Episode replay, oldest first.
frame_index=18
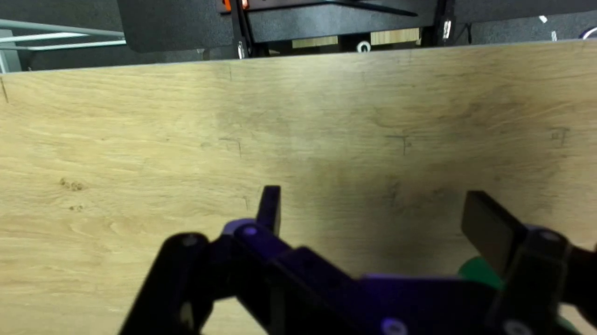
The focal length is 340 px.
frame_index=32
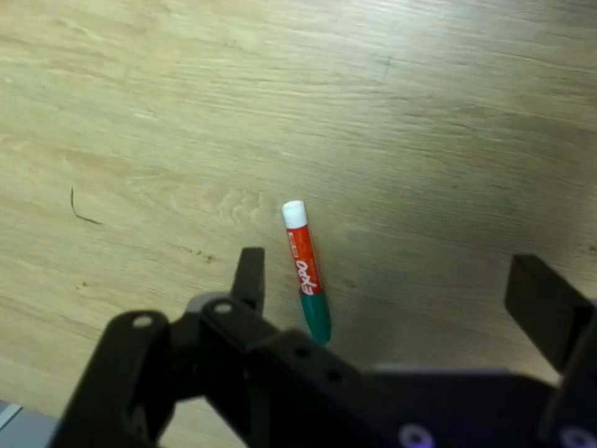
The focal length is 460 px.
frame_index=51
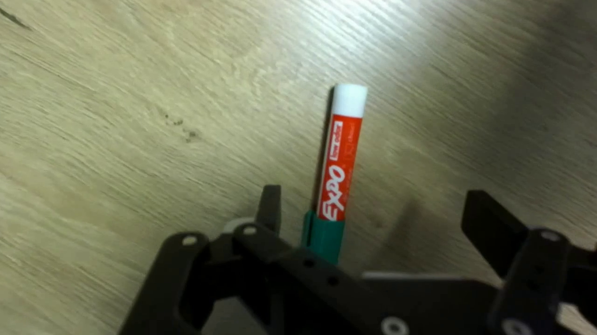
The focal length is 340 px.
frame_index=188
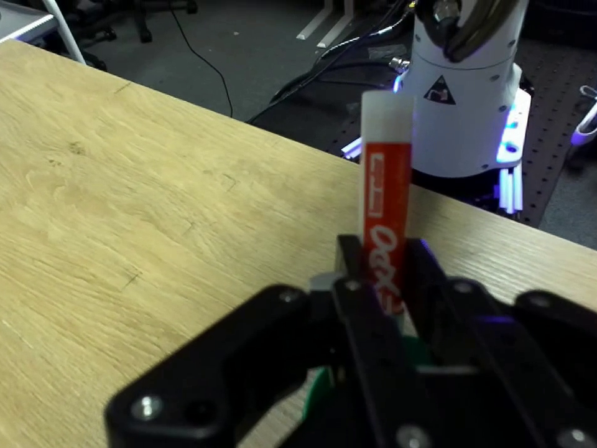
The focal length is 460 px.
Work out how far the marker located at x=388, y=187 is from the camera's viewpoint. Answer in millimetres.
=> 161
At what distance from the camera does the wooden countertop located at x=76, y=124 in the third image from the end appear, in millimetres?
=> 367
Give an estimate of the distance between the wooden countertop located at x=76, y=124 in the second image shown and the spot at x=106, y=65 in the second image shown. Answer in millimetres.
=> 57
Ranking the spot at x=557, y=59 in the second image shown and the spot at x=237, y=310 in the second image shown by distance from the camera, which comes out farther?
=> spot at x=557, y=59 in the second image shown
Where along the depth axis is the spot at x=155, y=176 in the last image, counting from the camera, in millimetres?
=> 438
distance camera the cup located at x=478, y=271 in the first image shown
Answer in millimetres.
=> 268
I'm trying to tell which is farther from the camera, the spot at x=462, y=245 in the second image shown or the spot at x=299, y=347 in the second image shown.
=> spot at x=462, y=245 in the second image shown
